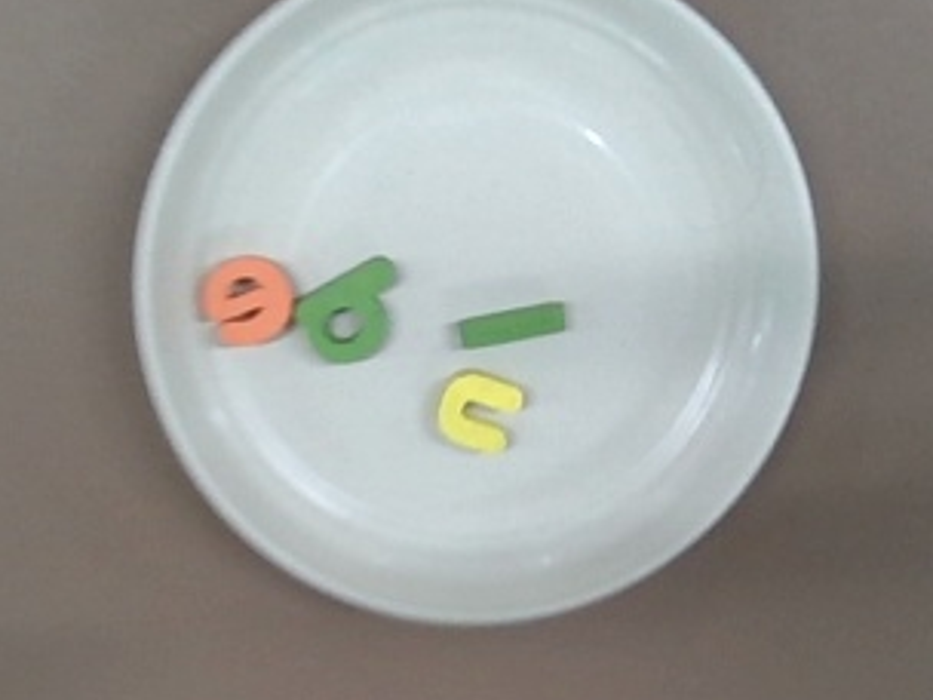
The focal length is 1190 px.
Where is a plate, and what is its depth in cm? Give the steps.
Position in the image: (529, 75)
Edge pixels: (230, 525), (719, 37)
Apparent span = √((719 − 230)² + (525 − 37)²) = 691 px
Actual span ≈ 20.7 cm
Distance from the camera = focal length × actual span ÷ apparent span = 1190 × 20.7 ÷ 691 = 35.6 cm
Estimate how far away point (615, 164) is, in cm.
35.4
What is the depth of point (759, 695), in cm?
42.3
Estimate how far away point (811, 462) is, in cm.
40.0
